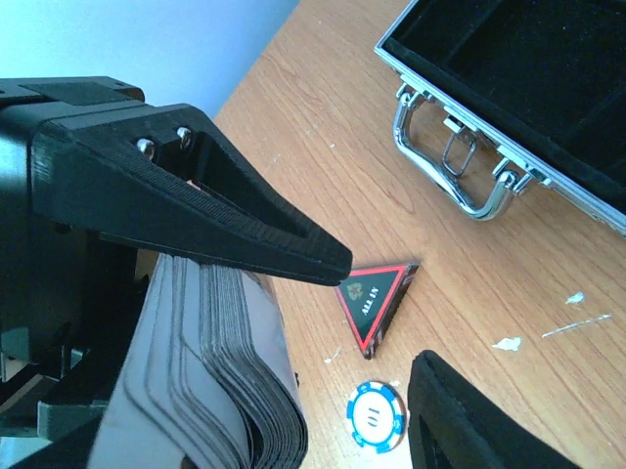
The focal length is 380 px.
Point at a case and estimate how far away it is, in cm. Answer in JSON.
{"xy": [526, 75], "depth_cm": 22.2}
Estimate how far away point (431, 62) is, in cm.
25.3
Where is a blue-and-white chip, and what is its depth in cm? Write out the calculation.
Position in the image: (377, 414)
Endpoints: (365, 448), (386, 385)
Apparent size = √((386 - 365)² + (448 - 385)²) = 66 px
Actual size ≈ 4.0 cm
Depth = focal length · actual size / apparent size = 380 · 4.0 / 66 = 23.0 cm
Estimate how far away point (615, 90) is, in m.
0.18
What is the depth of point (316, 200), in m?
0.32
